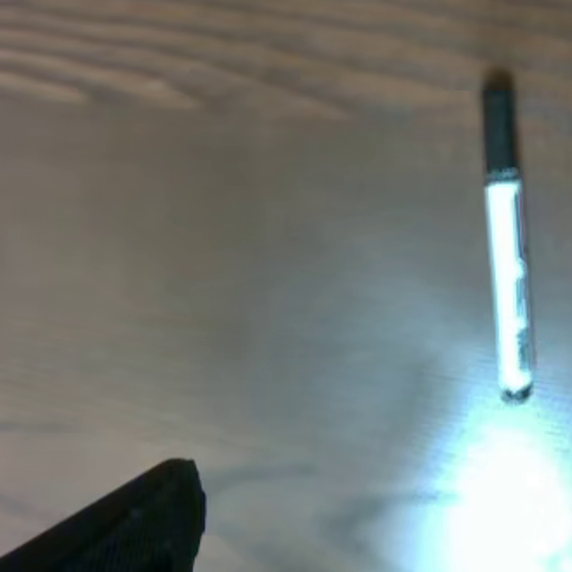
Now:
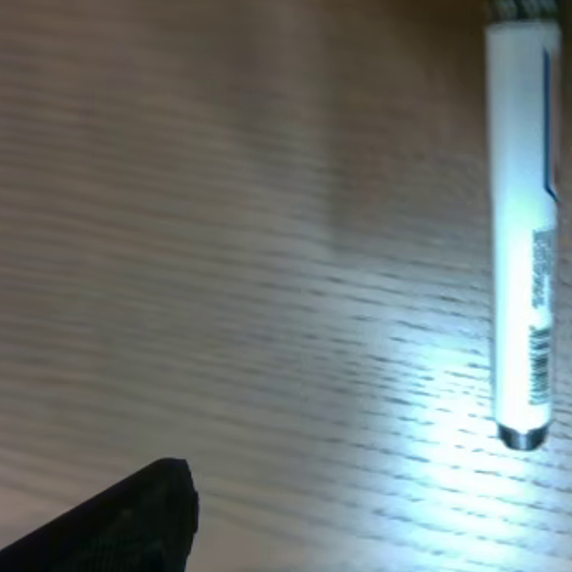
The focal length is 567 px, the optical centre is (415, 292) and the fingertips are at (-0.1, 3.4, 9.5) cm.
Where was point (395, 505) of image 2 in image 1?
[435, 449]
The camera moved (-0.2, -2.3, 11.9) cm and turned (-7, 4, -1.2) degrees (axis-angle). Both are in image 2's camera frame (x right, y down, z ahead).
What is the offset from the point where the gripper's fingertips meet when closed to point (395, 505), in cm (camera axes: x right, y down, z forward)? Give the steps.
Match in image 1: (435, 449)
Lens distortion: small
With the camera's turn undone = (435, 449) rotated by (7, -4, 1.2) degrees = (393, 376)
Shift in y = 376 - 505 = -129 px
Pixels from centre = 376 - 292 = 84 px
Depth = (focal length · move down - pixels from centre · move ahead) / shift = (567 · (-2.3) - 84 · 11.9) / (-129) = (-1304.1 - 999.6) / (-129) = -2303.7 / (-129) = 17.9 cm
Right of the camera = (x - centre x) · depth / focal length = (395 - 415) · 17.9 / 567 = -0.6 cm
Down from the camera = (y - centre y) · depth / focal length = (505 - 292) · 17.9 / 567 = 6.7 cm
Offset = (right, down, depth) - fingertips = (-0.6, 6.7, 17.9) - (-0.1, 3.4, 9.5) = (-0.5, 3.3, 8.4) cm
Is that point where the fingertips would close? no
